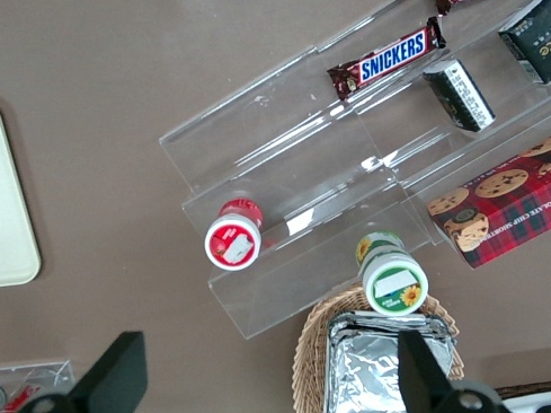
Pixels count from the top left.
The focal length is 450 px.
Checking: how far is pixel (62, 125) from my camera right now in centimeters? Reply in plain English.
Depth: 56.8 centimeters.
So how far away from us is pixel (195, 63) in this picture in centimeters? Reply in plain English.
It's roughly 54.0 centimeters from the lens.
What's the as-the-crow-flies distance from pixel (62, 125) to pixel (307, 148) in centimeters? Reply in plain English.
My estimate is 30.3 centimeters.
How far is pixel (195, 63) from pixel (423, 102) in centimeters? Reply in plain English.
About 28.4 centimeters apart.
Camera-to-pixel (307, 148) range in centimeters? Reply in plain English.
Somewhere near 56.0 centimeters.
